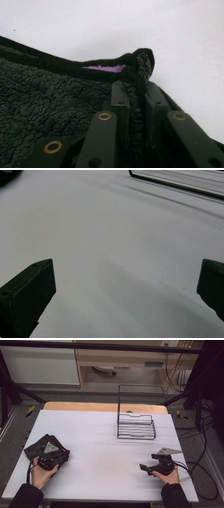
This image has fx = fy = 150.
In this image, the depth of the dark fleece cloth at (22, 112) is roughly 9.5 centimetres.
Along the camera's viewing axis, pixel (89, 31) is 17.6 centimetres out.
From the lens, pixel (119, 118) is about 7.6 centimetres away.
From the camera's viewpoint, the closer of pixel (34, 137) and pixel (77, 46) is pixel (34, 137).
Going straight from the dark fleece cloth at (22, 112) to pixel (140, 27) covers 14.9 centimetres.
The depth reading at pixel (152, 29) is 17.6 centimetres.
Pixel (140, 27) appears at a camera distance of 17.8 centimetres.
